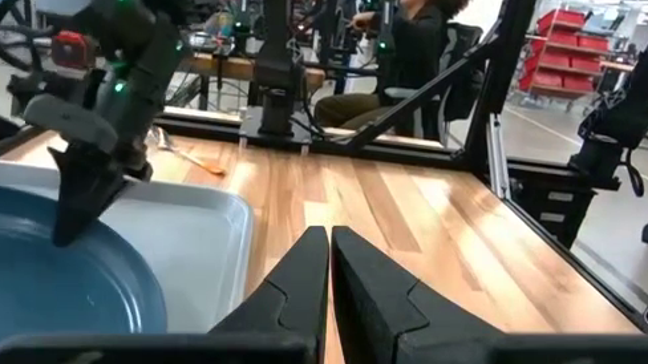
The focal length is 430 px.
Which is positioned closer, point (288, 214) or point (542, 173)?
point (288, 214)

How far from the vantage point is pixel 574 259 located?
55.0 centimetres

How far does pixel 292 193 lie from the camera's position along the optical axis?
596mm

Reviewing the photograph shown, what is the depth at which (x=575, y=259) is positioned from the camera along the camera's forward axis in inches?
21.67

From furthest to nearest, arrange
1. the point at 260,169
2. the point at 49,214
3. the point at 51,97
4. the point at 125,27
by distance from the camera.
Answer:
the point at 260,169 > the point at 49,214 > the point at 125,27 > the point at 51,97

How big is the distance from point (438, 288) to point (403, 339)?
1.330 ft

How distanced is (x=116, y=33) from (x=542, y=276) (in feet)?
1.63

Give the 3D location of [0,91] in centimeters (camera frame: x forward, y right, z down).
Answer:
(353.8, -284.6, -79.9)

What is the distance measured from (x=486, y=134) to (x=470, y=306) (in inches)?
17.65

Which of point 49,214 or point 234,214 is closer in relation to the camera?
point 49,214

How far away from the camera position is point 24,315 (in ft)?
0.99

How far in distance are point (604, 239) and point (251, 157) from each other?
2890 millimetres

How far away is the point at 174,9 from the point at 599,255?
2926 millimetres

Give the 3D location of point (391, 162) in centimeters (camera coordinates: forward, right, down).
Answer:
(79.6, 12.0, -3.5)

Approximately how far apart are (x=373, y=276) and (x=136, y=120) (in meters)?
0.34

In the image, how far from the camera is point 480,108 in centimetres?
78.1

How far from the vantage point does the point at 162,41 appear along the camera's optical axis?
0.36 metres

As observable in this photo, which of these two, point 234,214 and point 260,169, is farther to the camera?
point 260,169

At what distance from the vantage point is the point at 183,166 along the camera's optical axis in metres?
0.62

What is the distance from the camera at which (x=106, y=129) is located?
0.30 m

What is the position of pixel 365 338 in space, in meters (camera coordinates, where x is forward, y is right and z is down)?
(0.076, 0.007, 0.027)

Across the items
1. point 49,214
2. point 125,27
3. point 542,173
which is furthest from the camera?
point 542,173

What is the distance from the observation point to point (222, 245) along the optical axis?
44.2 centimetres
